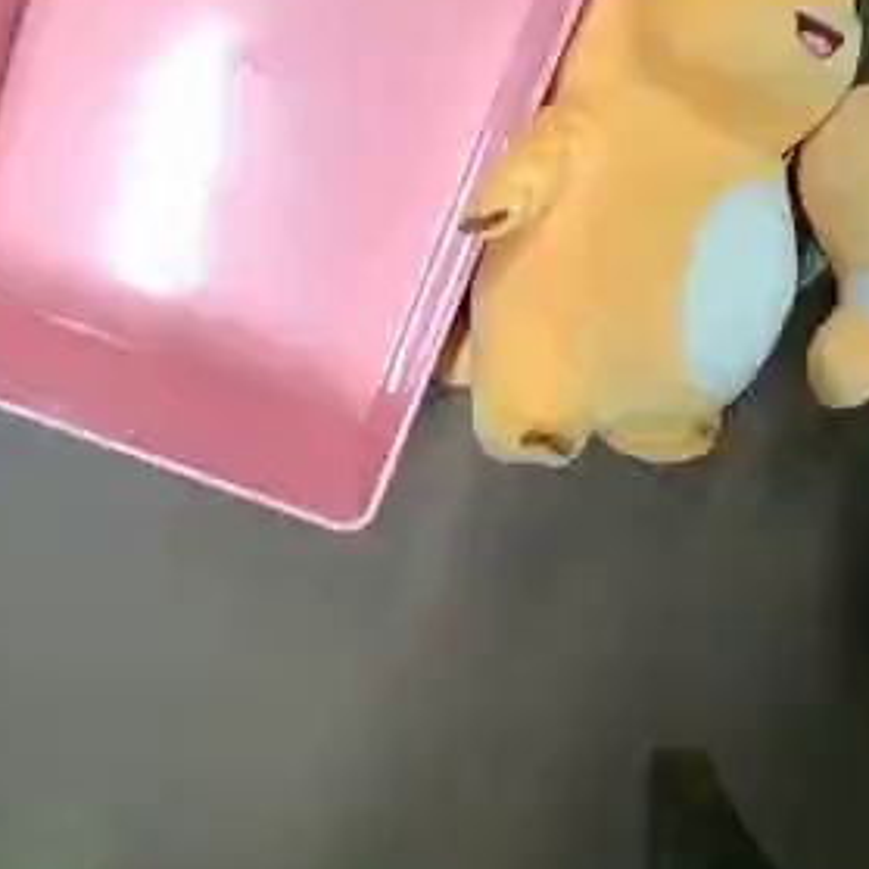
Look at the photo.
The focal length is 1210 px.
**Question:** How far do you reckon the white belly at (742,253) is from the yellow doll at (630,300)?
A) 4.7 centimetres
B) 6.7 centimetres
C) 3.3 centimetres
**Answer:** A

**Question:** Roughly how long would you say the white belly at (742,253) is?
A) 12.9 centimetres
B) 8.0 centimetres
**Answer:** B

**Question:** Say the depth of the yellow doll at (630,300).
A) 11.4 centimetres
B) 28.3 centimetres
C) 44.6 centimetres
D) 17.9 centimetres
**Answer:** C

